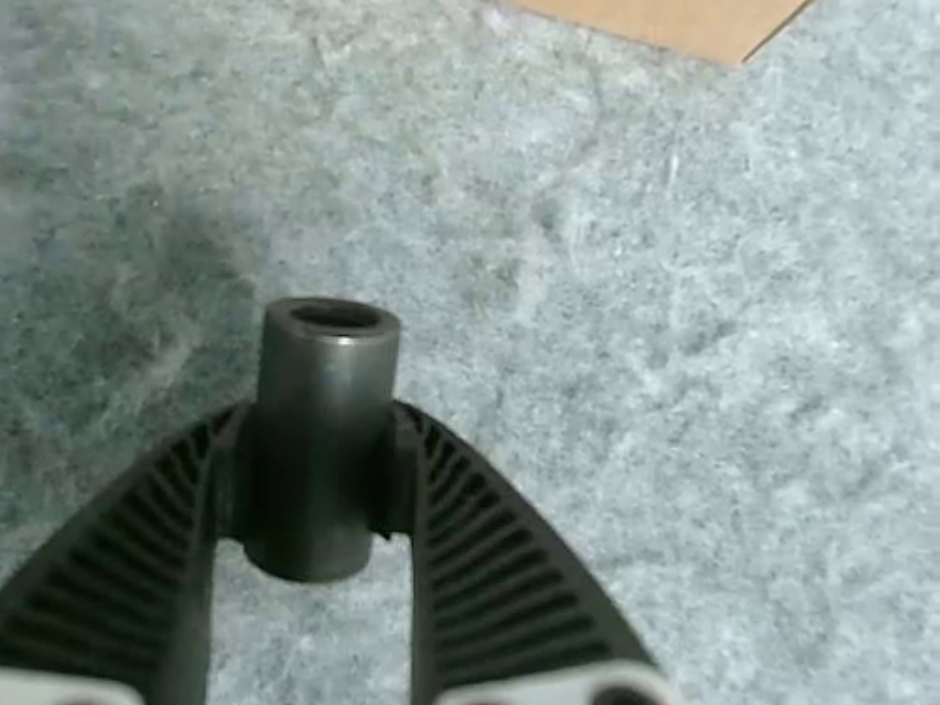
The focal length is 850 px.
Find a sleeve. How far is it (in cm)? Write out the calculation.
Pixel: (328, 356)
Endpoints: (313, 297), (313, 581)
Size in pixels = 581 - 297 = 284 px
Real size ≈ 3.9 cm
Distance from the camera = focal length · real size / size in pixels = 850 · 3.9 / 284 = 11.7 cm
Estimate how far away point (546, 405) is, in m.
0.18
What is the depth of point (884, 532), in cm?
18.5
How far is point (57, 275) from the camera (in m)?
0.17
